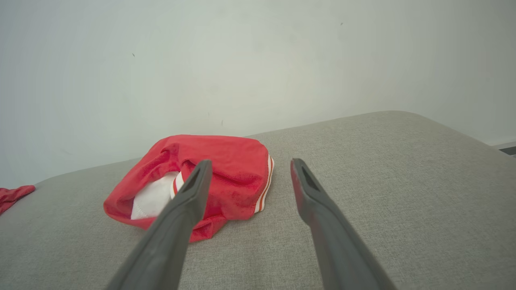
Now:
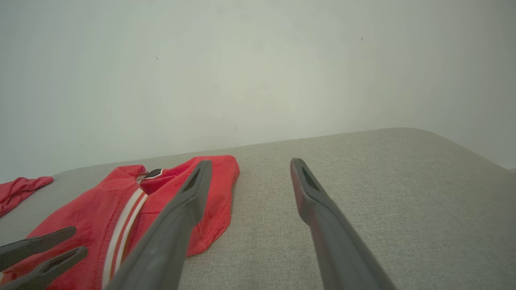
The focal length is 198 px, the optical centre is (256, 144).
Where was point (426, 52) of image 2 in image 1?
[407, 34]
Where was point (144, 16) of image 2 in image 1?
[116, 11]
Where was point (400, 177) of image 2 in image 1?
[383, 159]
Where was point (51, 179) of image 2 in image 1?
[33, 188]
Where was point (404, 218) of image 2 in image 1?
[387, 200]
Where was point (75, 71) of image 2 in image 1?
[49, 74]
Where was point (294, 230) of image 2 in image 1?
[278, 220]
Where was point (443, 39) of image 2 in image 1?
[423, 19]
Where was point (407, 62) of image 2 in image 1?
[388, 44]
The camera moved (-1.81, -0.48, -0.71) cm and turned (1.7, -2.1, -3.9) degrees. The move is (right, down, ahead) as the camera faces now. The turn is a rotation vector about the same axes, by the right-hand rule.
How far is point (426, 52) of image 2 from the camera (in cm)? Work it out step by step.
Same point in image 1: (407, 34)
Lens distortion: too large to triangulate
Depth by eye ≈ 53.0 cm
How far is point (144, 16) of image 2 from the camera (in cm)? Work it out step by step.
Same point in image 1: (116, 11)
Lens distortion: too large to triangulate
Depth by eye ≈ 53.8 cm
